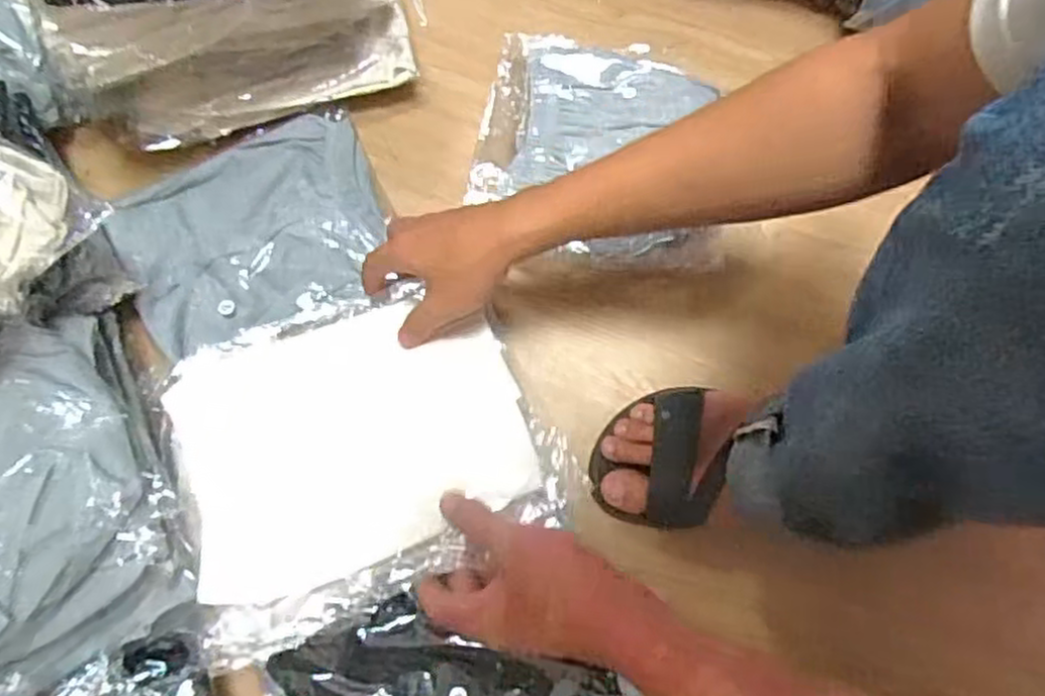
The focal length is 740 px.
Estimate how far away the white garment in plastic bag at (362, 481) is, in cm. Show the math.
Endpoints: (200, 623), (558, 451)
Real size ≈ 28.8 cm
Size in pixels = √((558 - 200)² + (623 - 451)²) = 397 px
Distance = focal length · real size / size in pixels = 740 · 28.8 / 397 = 53.7 cm
